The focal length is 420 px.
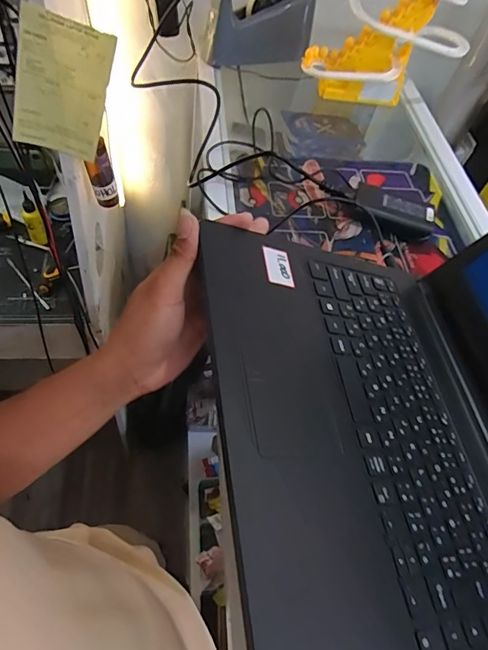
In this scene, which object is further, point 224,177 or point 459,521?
point 224,177

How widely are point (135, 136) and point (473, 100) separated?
708 mm

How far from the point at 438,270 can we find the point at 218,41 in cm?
59.8

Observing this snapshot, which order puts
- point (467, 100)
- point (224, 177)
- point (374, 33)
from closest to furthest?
point (224, 177) → point (374, 33) → point (467, 100)

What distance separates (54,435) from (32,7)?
443mm

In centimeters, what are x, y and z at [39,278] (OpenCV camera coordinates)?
(-40.4, -8.2, 79.4)

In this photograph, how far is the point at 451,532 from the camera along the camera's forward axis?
0.292 metres

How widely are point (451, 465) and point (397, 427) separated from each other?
0.052 metres

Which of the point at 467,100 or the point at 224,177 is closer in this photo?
the point at 224,177

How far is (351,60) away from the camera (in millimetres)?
756

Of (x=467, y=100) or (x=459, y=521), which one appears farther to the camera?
(x=467, y=100)

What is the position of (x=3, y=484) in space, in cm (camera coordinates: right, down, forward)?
(-21.5, 14.4, 34.4)

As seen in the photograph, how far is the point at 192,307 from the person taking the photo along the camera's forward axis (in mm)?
373

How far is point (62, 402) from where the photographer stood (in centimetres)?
32.5

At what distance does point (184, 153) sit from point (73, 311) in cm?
52.3

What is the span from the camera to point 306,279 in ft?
1.220

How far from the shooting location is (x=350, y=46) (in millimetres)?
738

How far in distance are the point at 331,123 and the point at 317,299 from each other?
2.477 feet

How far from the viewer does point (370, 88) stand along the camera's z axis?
0.769 m

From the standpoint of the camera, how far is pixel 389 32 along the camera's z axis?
70.9cm

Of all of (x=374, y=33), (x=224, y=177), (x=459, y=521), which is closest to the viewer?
(x=459, y=521)

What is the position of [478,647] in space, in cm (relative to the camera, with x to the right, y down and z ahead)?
(13.8, 19.6, 25.1)

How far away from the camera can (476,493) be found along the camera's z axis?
0.323 m
